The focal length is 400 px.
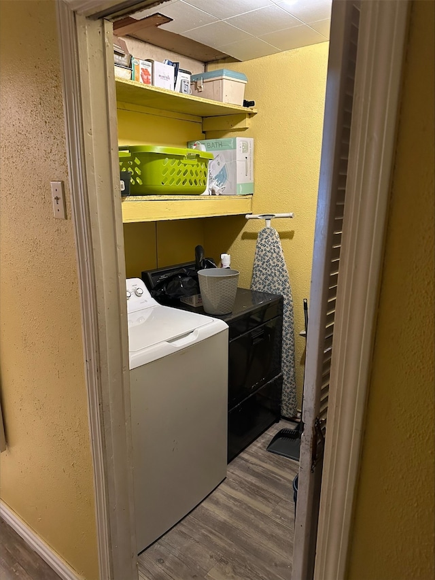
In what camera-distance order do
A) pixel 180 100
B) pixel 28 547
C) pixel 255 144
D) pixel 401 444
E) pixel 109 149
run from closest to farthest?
pixel 401 444, pixel 109 149, pixel 28 547, pixel 180 100, pixel 255 144

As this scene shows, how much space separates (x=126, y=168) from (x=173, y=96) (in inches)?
17.9

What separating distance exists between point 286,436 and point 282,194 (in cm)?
147

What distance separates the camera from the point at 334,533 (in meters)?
0.81

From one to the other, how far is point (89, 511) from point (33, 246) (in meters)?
0.94

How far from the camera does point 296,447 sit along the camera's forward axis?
7.82 feet

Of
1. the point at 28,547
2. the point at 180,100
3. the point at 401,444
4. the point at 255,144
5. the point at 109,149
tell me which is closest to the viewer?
the point at 401,444

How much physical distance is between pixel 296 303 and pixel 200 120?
52.1 inches

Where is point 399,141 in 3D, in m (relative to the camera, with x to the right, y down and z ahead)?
(0.28, -0.23, 0.63)

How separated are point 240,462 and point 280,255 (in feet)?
4.04

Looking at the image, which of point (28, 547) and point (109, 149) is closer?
point (109, 149)

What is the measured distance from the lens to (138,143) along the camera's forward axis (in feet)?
7.39

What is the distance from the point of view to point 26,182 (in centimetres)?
128

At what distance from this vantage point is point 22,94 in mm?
1211

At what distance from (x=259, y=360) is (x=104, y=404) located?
4.00 feet

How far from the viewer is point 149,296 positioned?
220 centimetres

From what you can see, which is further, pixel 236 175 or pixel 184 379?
pixel 236 175

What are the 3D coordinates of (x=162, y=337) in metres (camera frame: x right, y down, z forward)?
(-0.23, 0.20, 1.72)

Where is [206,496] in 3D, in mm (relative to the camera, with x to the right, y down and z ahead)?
(-53, 1042, 2047)

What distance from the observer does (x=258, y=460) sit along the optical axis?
231cm

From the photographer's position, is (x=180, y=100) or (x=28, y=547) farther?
(x=180, y=100)

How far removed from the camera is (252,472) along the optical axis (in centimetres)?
221

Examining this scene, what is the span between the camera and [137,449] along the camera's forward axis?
1620 millimetres
